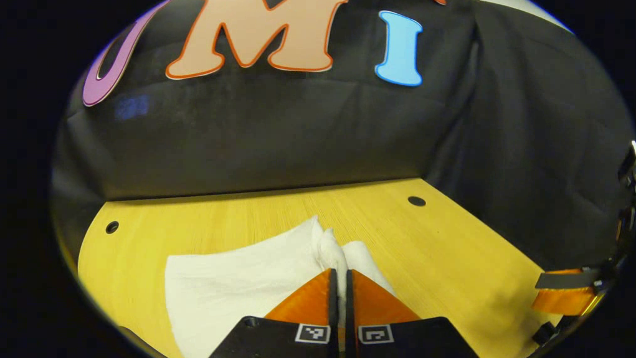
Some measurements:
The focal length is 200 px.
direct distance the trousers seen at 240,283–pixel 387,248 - 295 mm.
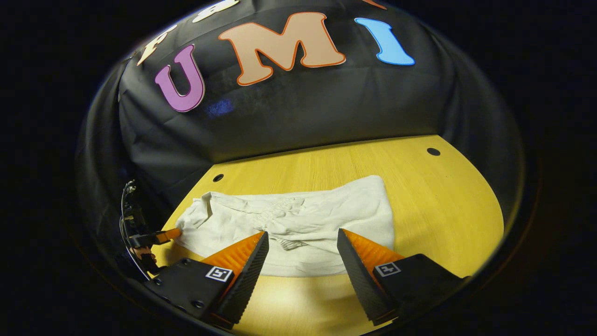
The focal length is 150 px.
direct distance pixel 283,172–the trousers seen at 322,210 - 272 mm.
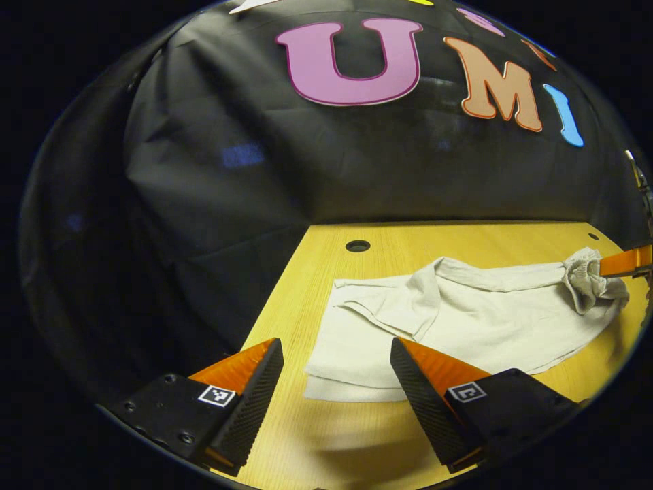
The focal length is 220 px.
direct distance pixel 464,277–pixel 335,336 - 213 mm.
